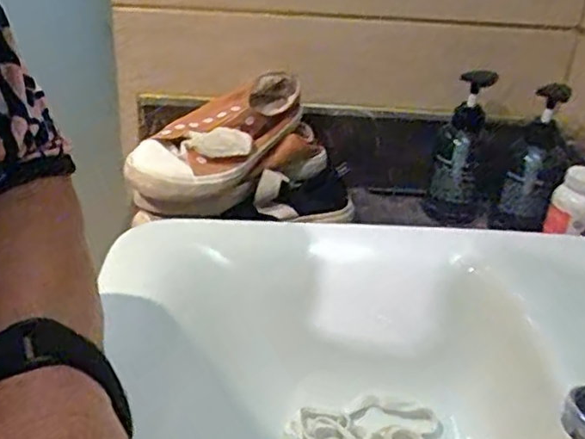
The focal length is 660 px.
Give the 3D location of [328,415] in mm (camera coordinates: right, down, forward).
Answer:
(26, 143, 485)

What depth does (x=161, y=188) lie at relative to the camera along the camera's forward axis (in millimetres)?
588

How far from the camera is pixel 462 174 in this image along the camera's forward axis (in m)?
0.711

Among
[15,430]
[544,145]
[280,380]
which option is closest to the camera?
[15,430]

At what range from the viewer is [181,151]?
61.6 cm

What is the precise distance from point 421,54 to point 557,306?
344 mm

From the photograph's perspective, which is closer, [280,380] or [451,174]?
[280,380]

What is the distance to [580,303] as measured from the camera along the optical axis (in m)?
0.517

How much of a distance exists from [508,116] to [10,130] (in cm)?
52.6

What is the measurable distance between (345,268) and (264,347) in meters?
0.087

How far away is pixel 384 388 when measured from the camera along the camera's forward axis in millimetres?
497

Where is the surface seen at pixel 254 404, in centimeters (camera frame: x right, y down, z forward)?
(-2.8, 13.4, 48.0)

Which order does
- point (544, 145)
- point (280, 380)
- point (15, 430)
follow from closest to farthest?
point (15, 430) < point (280, 380) < point (544, 145)

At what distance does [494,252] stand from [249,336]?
220 millimetres

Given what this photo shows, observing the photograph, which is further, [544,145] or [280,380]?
[544,145]

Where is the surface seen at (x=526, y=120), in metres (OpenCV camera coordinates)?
(0.232, -0.098, 0.659)

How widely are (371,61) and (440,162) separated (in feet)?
0.503

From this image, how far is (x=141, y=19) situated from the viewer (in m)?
0.738

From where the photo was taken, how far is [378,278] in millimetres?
513

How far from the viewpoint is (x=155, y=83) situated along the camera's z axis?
2.409ft

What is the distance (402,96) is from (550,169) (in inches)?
7.56

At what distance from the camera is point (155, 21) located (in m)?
0.735

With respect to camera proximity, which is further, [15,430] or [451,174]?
[451,174]
